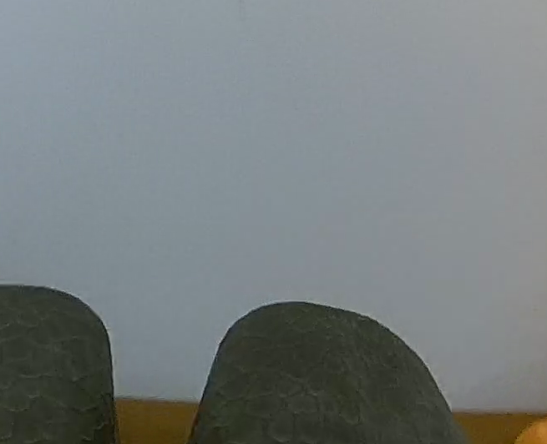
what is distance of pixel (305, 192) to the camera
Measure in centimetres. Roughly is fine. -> 47 cm
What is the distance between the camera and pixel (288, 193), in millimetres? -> 473 mm
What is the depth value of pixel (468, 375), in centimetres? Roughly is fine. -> 51 cm
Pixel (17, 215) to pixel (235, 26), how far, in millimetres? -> 227 mm
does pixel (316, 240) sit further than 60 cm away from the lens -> No
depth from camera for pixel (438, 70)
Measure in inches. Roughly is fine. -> 18 in
